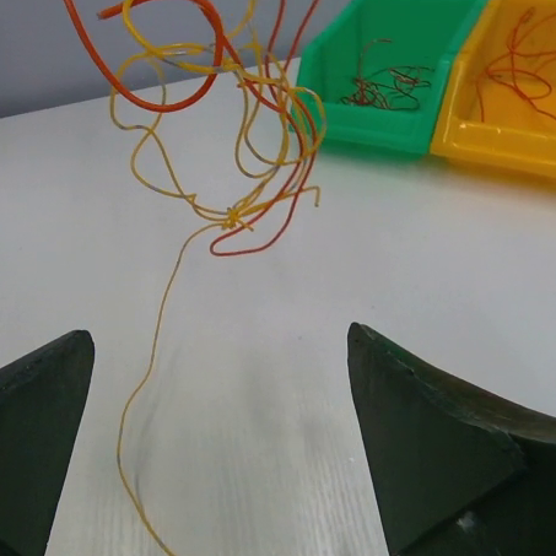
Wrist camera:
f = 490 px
<question>Compute the distance between the fingertips and the yellow bin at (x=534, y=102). Reply in plain English.</question>
<answer>Something like 43.4 cm.</answer>
